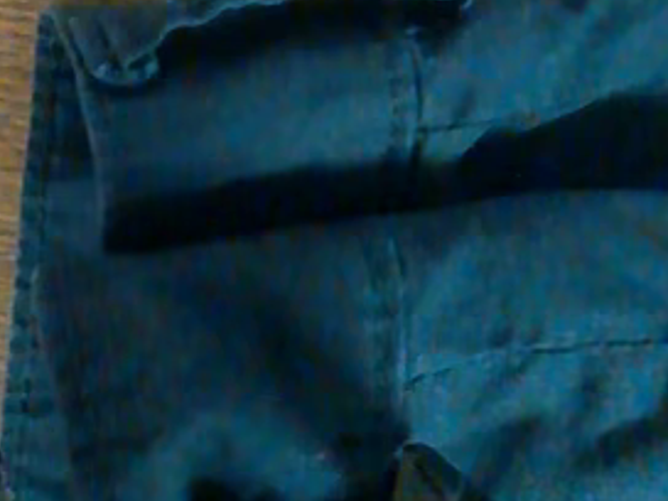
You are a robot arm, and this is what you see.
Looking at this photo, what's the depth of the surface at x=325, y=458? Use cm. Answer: 10.2 centimetres
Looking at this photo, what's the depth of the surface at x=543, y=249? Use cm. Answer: 11.4 centimetres
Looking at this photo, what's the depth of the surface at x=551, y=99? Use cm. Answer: 11.8 centimetres
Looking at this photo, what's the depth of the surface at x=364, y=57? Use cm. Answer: 10.5 centimetres
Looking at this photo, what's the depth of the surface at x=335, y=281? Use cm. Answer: 10.3 centimetres
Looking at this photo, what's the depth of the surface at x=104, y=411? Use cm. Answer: 9.6 centimetres
